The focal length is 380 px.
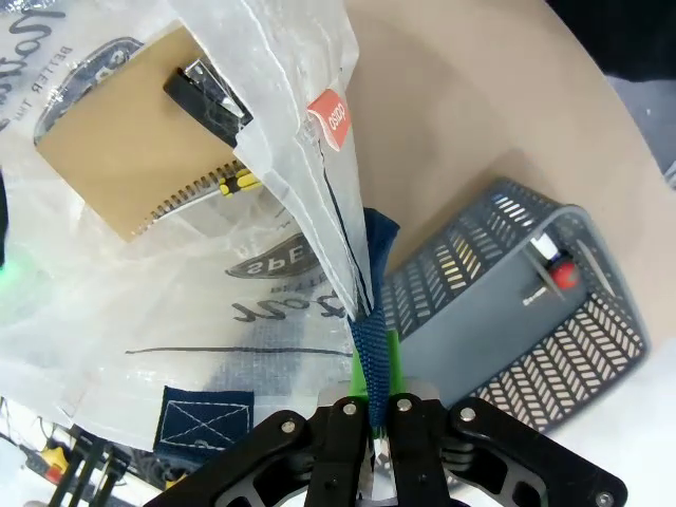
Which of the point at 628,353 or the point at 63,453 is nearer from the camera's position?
the point at 628,353

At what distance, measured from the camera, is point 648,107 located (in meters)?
0.999

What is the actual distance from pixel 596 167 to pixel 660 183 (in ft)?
0.361

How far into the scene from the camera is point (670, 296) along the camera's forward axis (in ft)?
1.300

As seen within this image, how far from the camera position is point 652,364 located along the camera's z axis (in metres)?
0.451

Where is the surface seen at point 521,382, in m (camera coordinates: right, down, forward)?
(0.225, 0.151, 0.421)

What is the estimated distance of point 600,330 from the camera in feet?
1.177

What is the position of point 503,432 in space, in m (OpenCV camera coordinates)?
(0.041, 0.043, 0.083)

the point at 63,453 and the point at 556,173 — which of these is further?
the point at 63,453

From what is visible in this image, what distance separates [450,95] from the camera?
31.2 cm

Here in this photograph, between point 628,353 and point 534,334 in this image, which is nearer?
point 628,353

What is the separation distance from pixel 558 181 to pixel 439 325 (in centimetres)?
20.4

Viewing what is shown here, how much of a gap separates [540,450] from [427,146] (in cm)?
30.1

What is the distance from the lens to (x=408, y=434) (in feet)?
0.283

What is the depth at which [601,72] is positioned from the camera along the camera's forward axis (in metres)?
0.287

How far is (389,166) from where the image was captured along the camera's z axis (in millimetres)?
343

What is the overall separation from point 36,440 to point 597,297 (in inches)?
46.82

